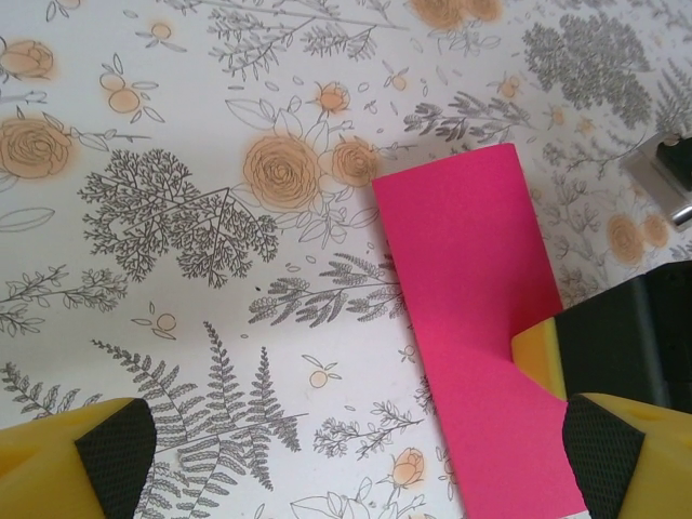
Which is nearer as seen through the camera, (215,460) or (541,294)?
(215,460)

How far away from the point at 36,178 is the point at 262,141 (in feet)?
0.32

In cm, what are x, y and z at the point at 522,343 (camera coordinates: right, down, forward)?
(8.4, 4.1, 20.5)

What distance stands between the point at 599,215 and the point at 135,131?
30.5cm

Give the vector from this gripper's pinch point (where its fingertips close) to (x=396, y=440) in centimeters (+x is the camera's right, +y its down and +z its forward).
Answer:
(2.2, 5.6, 11.7)

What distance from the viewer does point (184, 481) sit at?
0.17 metres

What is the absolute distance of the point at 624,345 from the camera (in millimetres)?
162

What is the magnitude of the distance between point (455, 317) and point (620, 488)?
0.486 feet

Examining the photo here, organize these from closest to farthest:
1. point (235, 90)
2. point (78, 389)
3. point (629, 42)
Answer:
point (78, 389)
point (235, 90)
point (629, 42)

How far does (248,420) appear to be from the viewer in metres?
0.18

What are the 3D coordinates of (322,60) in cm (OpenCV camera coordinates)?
(-1.5, -11.3, 23.7)

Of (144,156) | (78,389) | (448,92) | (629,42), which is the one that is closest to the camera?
(78,389)

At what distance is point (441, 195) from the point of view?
231mm

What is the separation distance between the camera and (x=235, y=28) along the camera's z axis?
21.9 cm

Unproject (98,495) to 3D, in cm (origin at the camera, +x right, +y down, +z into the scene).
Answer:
(-4.6, 4.3, 7.6)

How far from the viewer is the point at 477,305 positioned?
226mm

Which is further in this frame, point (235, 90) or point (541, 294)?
point (541, 294)

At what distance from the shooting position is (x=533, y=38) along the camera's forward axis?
0.32 meters

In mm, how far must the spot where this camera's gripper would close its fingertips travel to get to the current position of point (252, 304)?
113

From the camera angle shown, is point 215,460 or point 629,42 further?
point 629,42

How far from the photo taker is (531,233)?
238mm

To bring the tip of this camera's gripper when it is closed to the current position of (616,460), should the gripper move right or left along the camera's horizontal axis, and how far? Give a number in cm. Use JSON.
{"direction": "right", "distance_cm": 4.7}

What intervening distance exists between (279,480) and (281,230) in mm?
114

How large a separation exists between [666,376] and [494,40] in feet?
0.81

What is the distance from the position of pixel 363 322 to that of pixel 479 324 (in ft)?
0.20

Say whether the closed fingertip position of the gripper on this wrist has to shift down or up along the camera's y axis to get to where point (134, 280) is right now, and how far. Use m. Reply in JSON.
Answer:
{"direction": "up", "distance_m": 0.026}

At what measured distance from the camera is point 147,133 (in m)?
0.19
